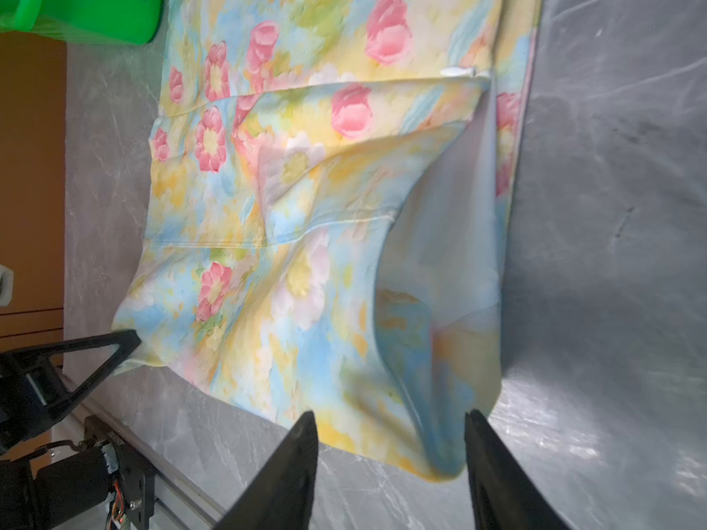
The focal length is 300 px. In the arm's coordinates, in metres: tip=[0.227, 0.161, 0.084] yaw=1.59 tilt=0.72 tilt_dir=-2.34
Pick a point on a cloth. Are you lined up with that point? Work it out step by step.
Cloth: pixel (313, 293)
Going straight down, the gripper lands at: (460, 360)
Error right in the picture ~ -0.037 m
Error up in the picture ~ 0.038 m
Picture right, in the arm's axes = (cos(yaw), sin(yaw)) = (cos(1.59), sin(1.59)) = (-0.019, 1.000)
Picture up, in the arm's axes = (-sin(yaw), cos(yaw)) = (-1.000, -0.019)
Move = error right * picture right + error up * picture up = -0.037 * (-0.019, 1.000) + 0.038 * (-1.000, -0.019) = (-0.037, -0.038) m
New position = tip + move = (0.227, 0.161) + (-0.037, -0.038) = (0.190, 0.123) m
Distance to move = sqrt((-0.037)**2 + (-0.038)**2) = 0.053 m
Lined up (within 0.02 m)? 0.053 >= 0.02, so no
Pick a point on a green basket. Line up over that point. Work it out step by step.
Green basket: pixel (72, 20)
Going straight down, the gripper lands at: (460, 360)
Error right in the picture ~ -0.344 m
Error up in the picture ~ 0.263 m
Picture right, in the arm's axes = (cos(yaw), sin(yaw)) = (cos(1.59), sin(1.59)) = (-0.019, 1.000)
Picture up, in the arm's axes = (-sin(yaw), cos(yaw)) = (-1.000, -0.019)
Move = error right * picture right + error up * picture up = -0.344 * (-0.019, 1.000) + 0.263 * (-1.000, -0.019) = (-0.256, -0.349) m
New position = tip + move = (0.227, 0.161) + (-0.256, -0.349) = (-0.029, -0.188) m
Distance to move = sqrt((-0.256)**2 + (-0.349)**2) = 0.433 m
Lined up already (within 0.02 m)? 0.433 >= 0.02, so no
